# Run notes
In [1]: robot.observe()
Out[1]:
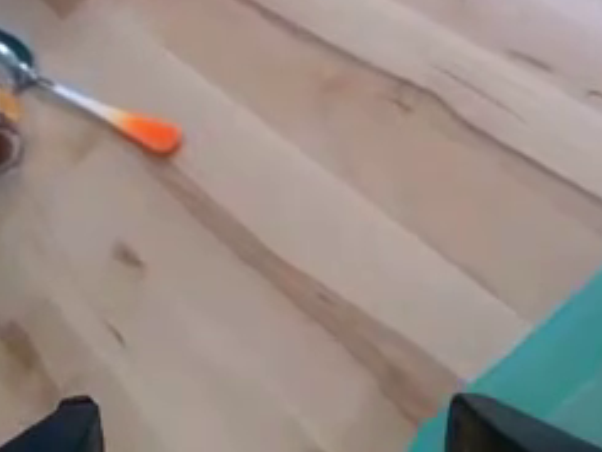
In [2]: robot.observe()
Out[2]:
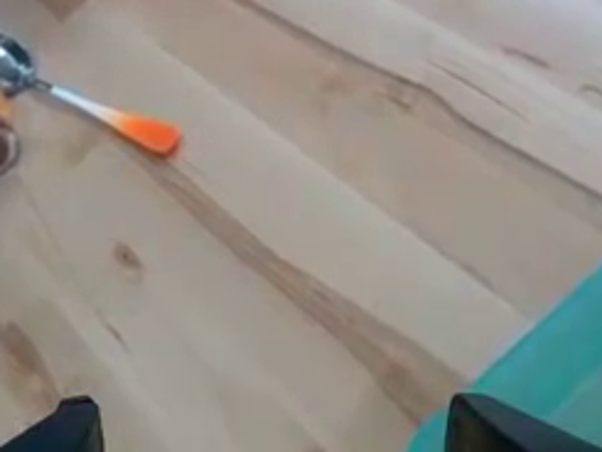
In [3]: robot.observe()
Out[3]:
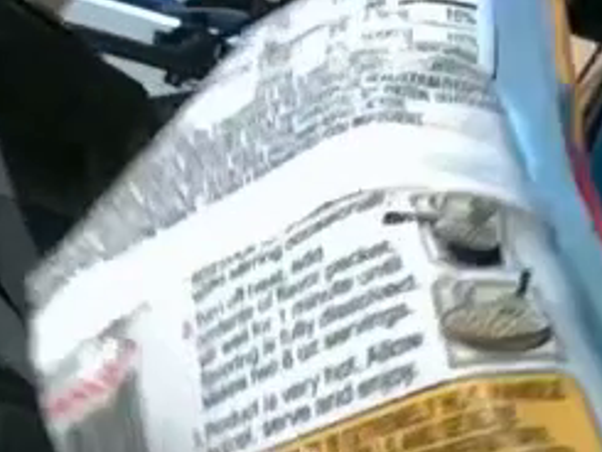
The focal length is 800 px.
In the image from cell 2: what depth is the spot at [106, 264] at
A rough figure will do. ~375 millimeters
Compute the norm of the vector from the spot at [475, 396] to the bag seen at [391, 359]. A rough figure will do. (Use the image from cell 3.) ~8 millimeters
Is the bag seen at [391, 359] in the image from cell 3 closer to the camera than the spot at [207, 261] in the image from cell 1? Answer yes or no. yes
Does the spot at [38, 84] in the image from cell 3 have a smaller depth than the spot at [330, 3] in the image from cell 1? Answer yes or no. yes
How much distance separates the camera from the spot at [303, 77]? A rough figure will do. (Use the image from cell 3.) ~86 millimeters
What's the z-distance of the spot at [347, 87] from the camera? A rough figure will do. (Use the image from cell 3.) ~82 millimeters
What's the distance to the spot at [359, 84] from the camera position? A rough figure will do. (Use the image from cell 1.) ~387 millimeters
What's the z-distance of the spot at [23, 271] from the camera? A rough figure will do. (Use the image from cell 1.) ~387 millimeters
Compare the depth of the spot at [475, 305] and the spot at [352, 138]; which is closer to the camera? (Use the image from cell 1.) the spot at [475, 305]
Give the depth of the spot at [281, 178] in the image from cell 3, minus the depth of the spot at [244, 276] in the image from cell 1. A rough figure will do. -268 millimeters
